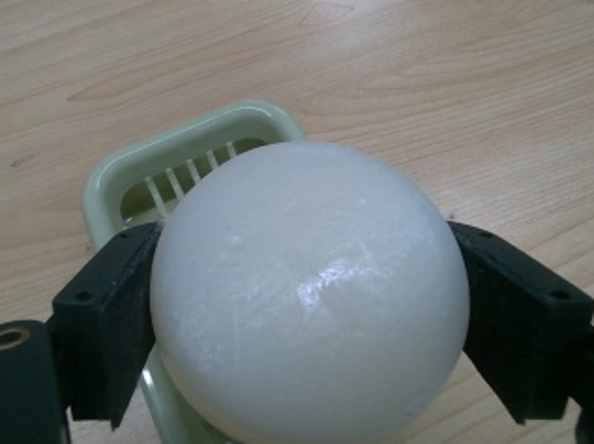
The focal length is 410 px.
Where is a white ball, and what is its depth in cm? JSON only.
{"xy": [310, 285], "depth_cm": 6.9}
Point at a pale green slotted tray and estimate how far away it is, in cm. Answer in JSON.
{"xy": [143, 177], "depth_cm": 15.8}
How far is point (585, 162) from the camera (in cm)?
18.1
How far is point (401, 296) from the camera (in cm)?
7.0
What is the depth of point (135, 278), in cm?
7.8
